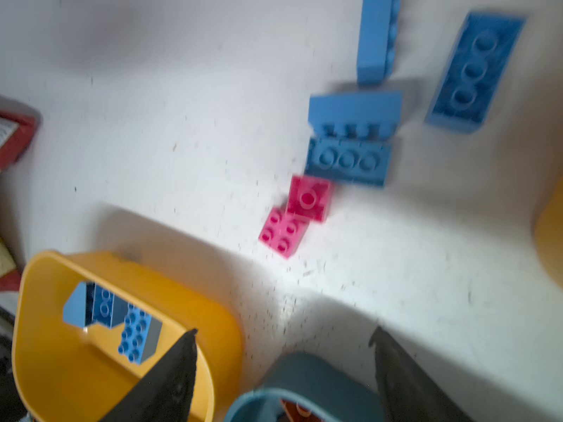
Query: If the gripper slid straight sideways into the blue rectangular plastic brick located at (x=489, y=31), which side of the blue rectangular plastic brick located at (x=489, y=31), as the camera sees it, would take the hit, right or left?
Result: left
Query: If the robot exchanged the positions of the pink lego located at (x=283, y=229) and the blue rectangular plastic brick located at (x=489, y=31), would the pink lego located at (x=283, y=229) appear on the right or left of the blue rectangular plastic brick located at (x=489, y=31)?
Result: right
